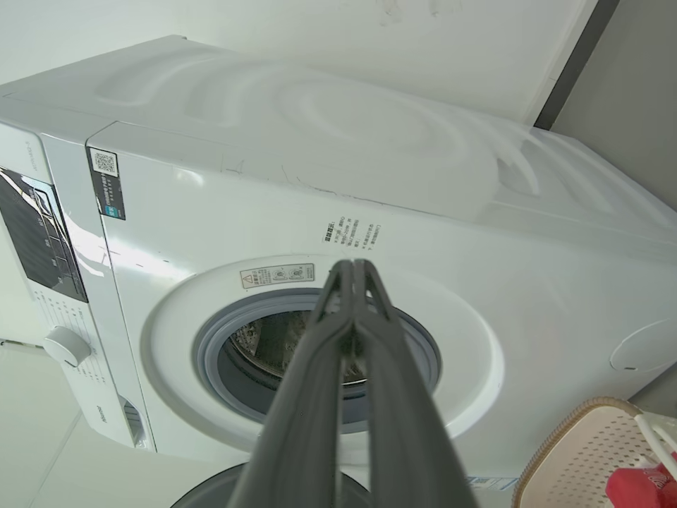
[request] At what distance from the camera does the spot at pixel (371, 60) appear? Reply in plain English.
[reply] The spot at pixel (371, 60) sits 766 millimeters from the camera.
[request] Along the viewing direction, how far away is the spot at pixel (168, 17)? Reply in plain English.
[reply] Seen from the camera, the spot at pixel (168, 17) lies at a depth of 728 millimeters.
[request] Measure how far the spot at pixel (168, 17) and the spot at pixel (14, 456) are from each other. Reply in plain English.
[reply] In the real scene, the spot at pixel (168, 17) and the spot at pixel (14, 456) are separated by 1318 millimeters, point to point.
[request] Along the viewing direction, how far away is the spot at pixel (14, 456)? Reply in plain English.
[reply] The spot at pixel (14, 456) sits 1029 millimeters from the camera.
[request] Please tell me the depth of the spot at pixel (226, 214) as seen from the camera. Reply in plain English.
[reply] The distance between the lens and the spot at pixel (226, 214) is 307 millimeters.
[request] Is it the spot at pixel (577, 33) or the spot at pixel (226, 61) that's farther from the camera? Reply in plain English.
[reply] Depth comparison of the spot at pixel (577, 33) and the spot at pixel (226, 61): the farther is the spot at pixel (577, 33).
